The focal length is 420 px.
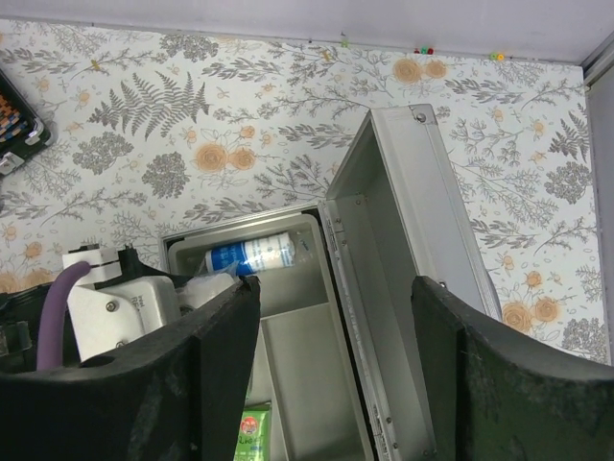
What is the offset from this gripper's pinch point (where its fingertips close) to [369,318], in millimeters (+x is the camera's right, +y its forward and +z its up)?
(47, 221, -59)

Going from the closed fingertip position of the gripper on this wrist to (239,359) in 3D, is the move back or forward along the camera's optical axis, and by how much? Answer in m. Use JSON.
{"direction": "back", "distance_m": 0.030}

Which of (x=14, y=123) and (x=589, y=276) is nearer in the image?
(x=589, y=276)

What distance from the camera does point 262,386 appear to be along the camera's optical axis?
0.395 meters

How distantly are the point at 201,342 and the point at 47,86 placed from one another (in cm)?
62.3

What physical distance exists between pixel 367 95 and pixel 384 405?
0.395 metres

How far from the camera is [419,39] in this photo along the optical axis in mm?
578

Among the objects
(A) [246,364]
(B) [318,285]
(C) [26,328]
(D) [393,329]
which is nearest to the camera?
(A) [246,364]

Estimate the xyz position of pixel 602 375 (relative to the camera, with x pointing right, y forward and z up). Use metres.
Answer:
(0.044, 0.058, -0.021)

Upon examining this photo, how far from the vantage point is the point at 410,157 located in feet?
0.800

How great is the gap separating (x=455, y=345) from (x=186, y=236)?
1.130 feet

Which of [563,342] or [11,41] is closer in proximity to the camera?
[563,342]

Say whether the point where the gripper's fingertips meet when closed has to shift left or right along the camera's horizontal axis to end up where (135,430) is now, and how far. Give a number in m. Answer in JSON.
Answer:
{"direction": "left", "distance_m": 0.035}

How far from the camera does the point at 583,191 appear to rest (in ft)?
1.696

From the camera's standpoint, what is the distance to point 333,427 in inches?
15.17

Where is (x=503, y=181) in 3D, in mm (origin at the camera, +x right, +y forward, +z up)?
(257, 524, 65)

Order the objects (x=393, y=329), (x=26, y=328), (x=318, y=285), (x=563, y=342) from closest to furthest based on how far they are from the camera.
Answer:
(x=26, y=328) < (x=393, y=329) < (x=318, y=285) < (x=563, y=342)

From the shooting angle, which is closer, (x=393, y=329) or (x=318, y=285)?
(x=393, y=329)

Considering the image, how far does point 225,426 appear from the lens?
0.105m

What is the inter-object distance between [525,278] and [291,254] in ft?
0.990

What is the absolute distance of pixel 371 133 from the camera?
273 millimetres

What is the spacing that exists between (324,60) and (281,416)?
45.4cm

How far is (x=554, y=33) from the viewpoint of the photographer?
52.9 centimetres

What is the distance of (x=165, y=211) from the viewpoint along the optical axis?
529 millimetres

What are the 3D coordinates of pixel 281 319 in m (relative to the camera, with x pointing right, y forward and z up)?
(-0.024, 0.407, -0.087)

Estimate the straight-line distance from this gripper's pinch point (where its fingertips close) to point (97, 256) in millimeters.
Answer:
168
